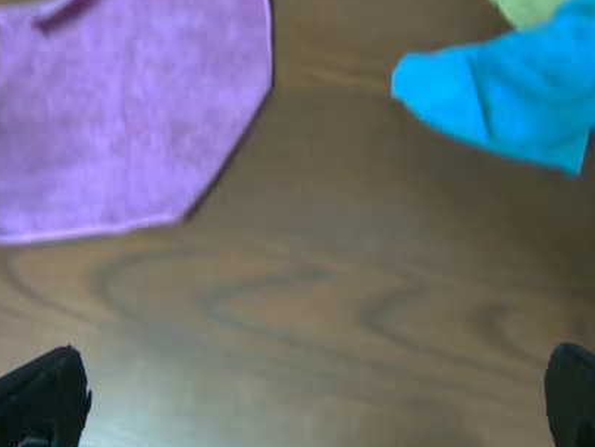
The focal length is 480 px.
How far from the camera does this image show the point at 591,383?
0.263 feet

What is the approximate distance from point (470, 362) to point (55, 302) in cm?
35.5

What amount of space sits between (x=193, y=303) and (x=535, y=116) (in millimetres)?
347

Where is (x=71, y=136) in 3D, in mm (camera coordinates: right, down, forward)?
(-221, -86, 467)

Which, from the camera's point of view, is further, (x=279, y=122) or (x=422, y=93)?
(x=279, y=122)

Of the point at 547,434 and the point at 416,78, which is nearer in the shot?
the point at 547,434

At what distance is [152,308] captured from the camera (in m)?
0.412

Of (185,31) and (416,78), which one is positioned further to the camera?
(185,31)

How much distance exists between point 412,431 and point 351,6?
0.411m

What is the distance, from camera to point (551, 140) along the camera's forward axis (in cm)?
42.1

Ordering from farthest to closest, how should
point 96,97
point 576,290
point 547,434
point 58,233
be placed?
point 96,97, point 58,233, point 576,290, point 547,434

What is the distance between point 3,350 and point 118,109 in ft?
0.787

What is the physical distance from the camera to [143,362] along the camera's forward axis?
1.310 ft

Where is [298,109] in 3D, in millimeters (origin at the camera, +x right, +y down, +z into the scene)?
(2, -111, 461)

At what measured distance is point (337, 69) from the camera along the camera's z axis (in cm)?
47.2

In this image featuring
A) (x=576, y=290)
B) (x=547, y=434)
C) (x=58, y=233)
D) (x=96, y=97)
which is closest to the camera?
(x=547, y=434)

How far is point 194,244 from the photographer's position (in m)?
0.427

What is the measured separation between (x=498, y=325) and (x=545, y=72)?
231 mm

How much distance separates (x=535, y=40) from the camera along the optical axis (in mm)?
429

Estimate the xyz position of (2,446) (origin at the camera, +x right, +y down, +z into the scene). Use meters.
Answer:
(-0.044, 0.033, 0.073)

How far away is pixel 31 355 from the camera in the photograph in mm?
407

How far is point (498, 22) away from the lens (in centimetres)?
47.9

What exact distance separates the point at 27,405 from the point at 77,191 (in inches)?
16.01
